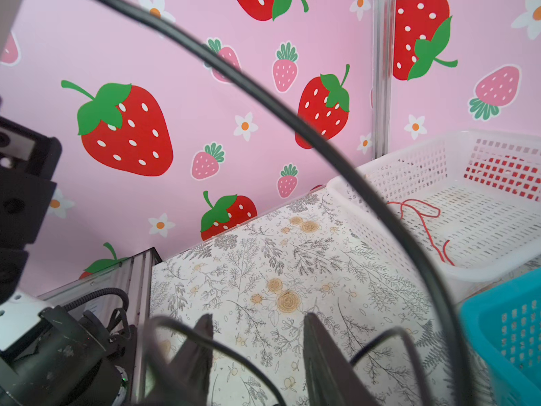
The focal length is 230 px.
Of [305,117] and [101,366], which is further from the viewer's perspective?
[305,117]

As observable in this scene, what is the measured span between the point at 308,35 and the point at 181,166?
1.361 ft

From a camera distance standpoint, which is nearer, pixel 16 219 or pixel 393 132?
pixel 16 219

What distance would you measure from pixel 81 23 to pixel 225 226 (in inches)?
19.02

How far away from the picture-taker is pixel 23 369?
0.21 meters

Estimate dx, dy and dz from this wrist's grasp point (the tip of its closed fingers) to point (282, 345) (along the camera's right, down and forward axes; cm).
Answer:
(2.2, 13.8, 22.8)

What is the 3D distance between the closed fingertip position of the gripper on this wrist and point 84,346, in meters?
0.26

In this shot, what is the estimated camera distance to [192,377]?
2.67 inches

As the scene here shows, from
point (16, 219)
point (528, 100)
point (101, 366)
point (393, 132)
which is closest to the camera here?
point (16, 219)

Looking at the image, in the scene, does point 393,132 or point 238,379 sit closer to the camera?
point 238,379

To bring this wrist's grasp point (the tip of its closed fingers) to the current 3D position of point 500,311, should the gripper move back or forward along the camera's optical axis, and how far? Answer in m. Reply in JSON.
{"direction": "forward", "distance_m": 0.120}

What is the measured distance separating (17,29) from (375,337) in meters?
0.70

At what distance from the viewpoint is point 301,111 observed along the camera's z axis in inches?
23.47

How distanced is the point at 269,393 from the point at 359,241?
284 mm

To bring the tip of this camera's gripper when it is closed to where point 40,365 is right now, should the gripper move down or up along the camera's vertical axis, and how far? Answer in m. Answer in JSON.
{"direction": "down", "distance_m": 0.101}

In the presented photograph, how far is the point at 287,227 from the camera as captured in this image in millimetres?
530

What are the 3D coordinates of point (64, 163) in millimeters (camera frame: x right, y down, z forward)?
(-415, -75, 434)

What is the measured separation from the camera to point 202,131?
0.52 metres

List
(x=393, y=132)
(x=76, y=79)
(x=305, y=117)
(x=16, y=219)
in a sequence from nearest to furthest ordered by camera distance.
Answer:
(x=16, y=219) < (x=76, y=79) < (x=305, y=117) < (x=393, y=132)

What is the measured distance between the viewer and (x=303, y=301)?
0.37 meters

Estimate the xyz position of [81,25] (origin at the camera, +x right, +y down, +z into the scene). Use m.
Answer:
(-0.328, -0.289, 0.370)

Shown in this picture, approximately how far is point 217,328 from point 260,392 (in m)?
0.11

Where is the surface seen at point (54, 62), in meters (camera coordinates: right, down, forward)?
(-0.380, -0.231, 0.374)

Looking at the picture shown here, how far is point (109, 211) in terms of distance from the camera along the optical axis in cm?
50.2

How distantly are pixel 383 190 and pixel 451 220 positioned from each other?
12.0 centimetres

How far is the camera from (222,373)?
0.31 meters

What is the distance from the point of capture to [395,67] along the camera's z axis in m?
0.61
